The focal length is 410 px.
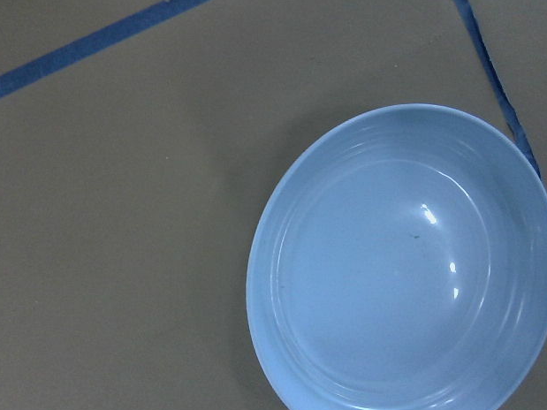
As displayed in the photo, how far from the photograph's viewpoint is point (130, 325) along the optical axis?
0.219 metres

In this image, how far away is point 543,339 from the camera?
0.800 feet

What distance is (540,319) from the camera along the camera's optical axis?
244 millimetres

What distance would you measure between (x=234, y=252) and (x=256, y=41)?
0.386 feet

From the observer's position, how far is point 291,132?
23.4 cm

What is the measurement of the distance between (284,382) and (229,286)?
0.059m

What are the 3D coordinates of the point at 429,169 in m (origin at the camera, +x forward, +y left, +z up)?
(0.244, -0.093, 0.021)

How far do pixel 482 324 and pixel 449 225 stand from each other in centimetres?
6.4

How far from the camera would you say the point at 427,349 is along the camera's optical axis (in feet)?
0.825

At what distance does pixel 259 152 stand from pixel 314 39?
0.072 metres

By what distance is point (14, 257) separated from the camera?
20.4 cm

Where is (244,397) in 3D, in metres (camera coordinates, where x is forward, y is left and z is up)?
(0.237, 0.017, -0.111)

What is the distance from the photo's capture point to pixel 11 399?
207 mm

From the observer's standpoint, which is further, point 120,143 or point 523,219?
point 523,219

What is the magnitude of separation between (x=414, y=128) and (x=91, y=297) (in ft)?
0.644

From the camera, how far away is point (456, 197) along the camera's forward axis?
0.817 ft

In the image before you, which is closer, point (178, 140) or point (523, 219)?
point (178, 140)

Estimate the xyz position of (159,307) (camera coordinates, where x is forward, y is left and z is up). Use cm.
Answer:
(22.2, 6.2, -5.5)

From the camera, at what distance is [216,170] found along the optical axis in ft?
0.740

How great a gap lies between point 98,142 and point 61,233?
5.0cm
